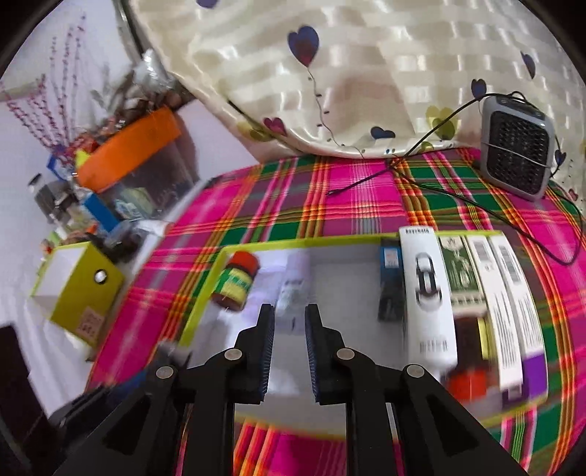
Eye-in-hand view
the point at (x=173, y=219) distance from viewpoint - 41.0 centimeters
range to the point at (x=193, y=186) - 51.6 centimeters
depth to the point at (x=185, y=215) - 40.5 centimeters
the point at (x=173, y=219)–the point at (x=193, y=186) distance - 14.0 centimeters
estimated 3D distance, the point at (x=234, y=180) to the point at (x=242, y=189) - 6.2 centimeters
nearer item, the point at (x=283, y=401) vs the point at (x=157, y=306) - the point at (x=283, y=401)
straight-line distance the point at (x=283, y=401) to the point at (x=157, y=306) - 20.3 centimeters
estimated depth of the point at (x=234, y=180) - 45.4 centimeters
